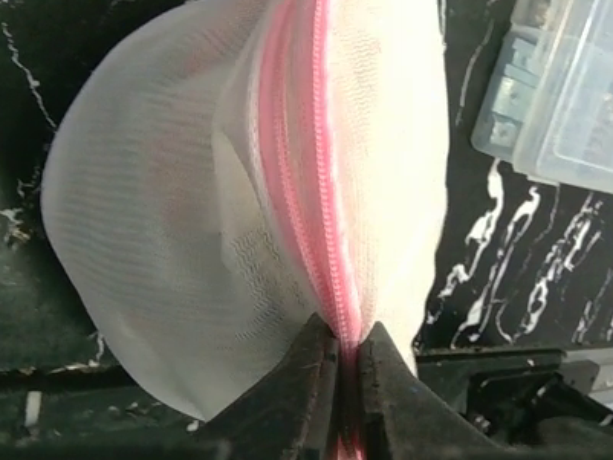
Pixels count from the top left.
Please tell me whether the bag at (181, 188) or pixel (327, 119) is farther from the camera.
bag at (181, 188)
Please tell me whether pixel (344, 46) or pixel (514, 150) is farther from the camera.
pixel (514, 150)
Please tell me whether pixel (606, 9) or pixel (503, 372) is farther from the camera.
pixel (503, 372)
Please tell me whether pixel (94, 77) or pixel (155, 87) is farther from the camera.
pixel (94, 77)
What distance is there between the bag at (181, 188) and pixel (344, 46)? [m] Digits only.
0.051
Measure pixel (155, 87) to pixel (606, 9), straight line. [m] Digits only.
0.239
